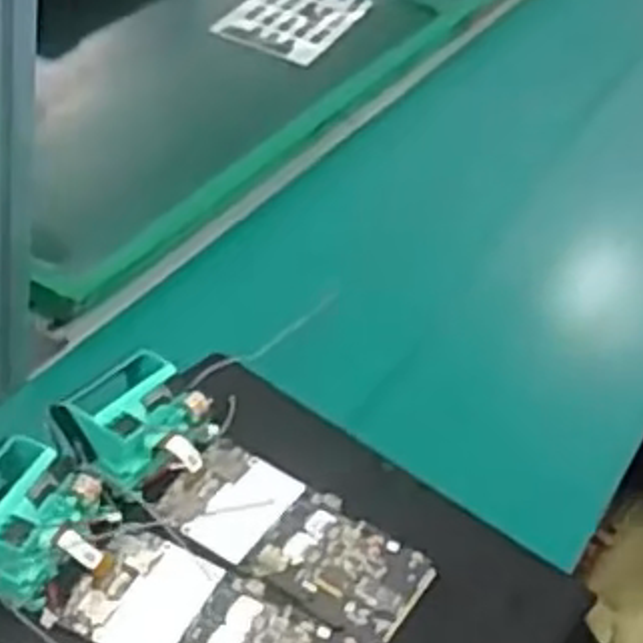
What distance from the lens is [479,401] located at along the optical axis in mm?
683

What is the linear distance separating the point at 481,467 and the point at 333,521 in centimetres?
10.9

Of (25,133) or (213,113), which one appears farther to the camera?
(213,113)

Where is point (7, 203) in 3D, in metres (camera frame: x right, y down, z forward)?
(-0.146, -0.055, 0.530)

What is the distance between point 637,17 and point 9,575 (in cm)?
93.8

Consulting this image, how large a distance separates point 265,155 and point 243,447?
291mm

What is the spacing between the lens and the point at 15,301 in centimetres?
57.3

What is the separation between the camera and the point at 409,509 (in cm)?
58.7

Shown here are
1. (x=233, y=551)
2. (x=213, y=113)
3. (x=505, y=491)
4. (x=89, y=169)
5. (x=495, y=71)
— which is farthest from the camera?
(x=495, y=71)

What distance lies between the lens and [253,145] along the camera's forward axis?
2.720 feet

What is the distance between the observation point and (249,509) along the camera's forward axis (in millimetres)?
558

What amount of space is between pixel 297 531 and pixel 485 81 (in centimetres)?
56.9

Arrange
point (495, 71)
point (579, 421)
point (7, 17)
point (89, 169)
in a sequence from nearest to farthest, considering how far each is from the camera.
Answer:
point (7, 17) → point (579, 421) → point (89, 169) → point (495, 71)

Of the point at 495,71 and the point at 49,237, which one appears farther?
the point at 495,71

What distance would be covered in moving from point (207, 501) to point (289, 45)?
1.688ft

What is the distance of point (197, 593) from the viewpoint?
20.06 inches

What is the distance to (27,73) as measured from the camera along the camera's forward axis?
0.500 metres

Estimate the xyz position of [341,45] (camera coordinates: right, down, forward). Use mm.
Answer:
(14, -226, 981)

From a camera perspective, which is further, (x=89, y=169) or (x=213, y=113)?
(x=213, y=113)

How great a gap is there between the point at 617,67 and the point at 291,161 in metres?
0.410

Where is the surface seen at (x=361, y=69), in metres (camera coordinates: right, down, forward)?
(0.030, -0.202, 0.960)

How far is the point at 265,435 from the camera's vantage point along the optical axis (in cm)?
60.9

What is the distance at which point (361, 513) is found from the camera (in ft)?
1.890
